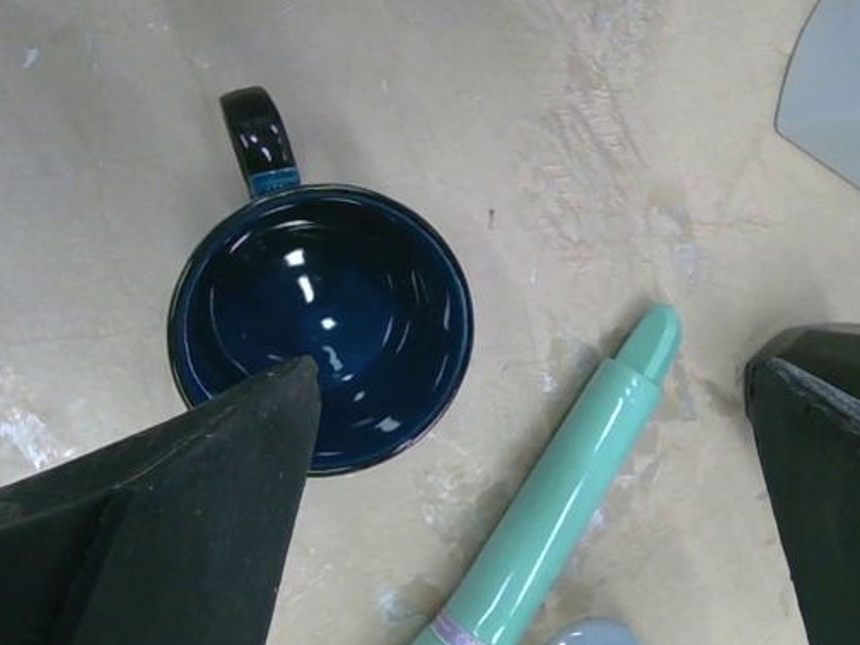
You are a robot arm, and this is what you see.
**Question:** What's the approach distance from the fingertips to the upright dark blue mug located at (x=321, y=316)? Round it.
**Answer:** 11 cm

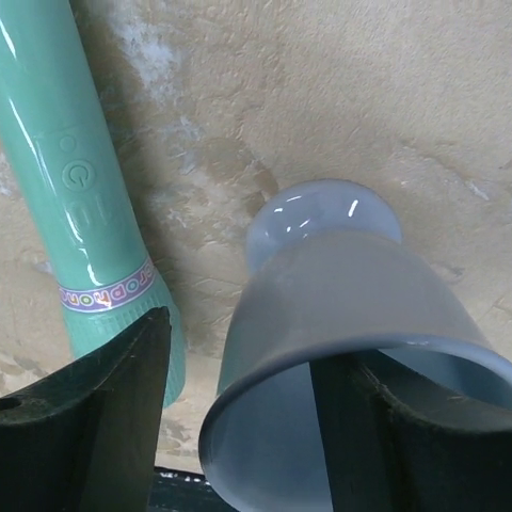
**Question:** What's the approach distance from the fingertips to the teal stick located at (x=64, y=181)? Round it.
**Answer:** 3 cm

